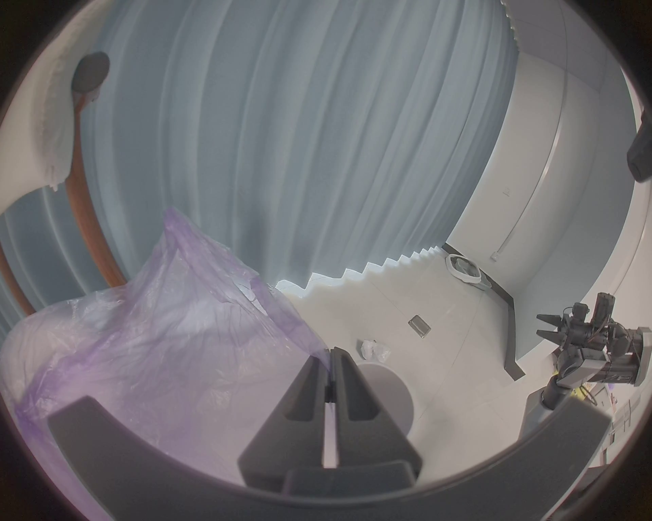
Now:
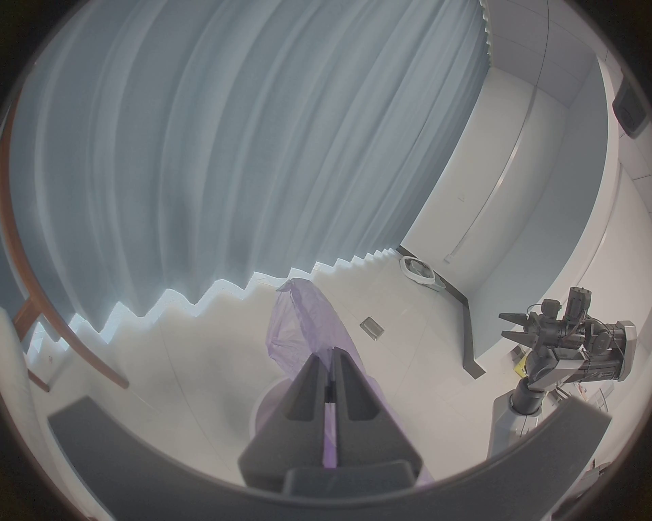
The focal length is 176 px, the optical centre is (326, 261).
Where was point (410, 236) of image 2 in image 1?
[456, 234]
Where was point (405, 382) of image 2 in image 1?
[448, 378]
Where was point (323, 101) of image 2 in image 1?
[372, 114]
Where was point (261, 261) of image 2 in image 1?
[319, 263]
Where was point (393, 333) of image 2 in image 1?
[439, 331]
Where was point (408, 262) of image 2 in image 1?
[453, 260]
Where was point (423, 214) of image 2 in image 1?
[468, 210]
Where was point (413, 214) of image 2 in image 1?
[458, 210]
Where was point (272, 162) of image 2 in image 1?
[333, 177]
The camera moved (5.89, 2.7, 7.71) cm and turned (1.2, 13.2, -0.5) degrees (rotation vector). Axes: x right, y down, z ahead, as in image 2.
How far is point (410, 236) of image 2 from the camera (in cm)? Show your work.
Match in image 1: (456, 234)
Lens distortion: too large to triangulate
Depth by eye ≈ 209.2 cm
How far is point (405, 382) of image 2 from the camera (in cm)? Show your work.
Match in image 1: (448, 378)
Lens distortion: too large to triangulate
Depth by eye ≈ 66.2 cm
